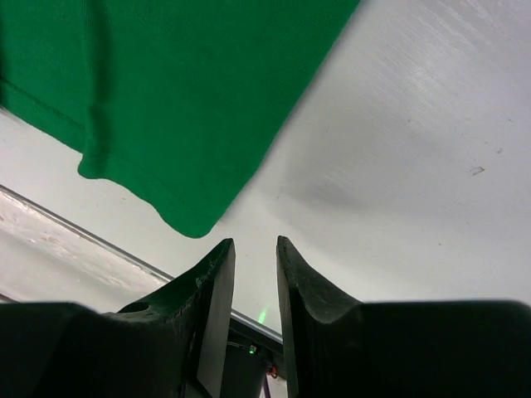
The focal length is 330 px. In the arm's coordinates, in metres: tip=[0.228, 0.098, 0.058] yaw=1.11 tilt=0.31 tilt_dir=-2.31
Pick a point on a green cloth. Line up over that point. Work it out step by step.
Green cloth: at (174, 93)
Where the gripper would land: (274, 196)
Error right in the picture ≈ -0.042 m
Error up in the picture ≈ 0.055 m
Picture right, in the arm's axes = (cos(yaw), sin(yaw)) = (cos(1.11), sin(1.11)) = (0.445, 0.896)
Picture up, in the arm's axes = (-sin(yaw), cos(yaw)) = (-0.896, 0.445)
Move = error right × picture right + error up × picture up = -0.042 × (0.445, 0.896) + 0.055 × (-0.896, 0.445) = (-0.068, -0.013) m
New position = tip + move = (0.228, 0.098) + (-0.068, -0.013) = (0.160, 0.085) m
Distance to move = √((-0.068)² + (-0.013)²) = 0.069 m
Lined up before moving (within 0.02 m)? 0.069 ≥ 0.02, so no
